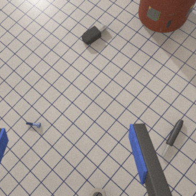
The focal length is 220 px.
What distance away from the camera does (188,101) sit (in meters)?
0.303

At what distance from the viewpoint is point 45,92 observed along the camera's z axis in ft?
1.039

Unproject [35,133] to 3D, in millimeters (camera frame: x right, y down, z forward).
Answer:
(-88, 49, 299)

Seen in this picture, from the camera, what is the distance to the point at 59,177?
279 mm

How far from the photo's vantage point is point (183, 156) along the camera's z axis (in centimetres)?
28.1

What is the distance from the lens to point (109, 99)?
0.309m

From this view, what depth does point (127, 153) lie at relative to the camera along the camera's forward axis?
285 mm

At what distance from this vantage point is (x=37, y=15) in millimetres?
360

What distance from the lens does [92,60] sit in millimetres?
329

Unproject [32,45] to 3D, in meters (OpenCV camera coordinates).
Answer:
(-0.105, -0.084, 0.343)

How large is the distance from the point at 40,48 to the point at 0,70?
0.072m

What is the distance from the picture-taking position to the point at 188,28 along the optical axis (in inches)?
13.27

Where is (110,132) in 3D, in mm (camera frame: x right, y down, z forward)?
(16, 47, 294)
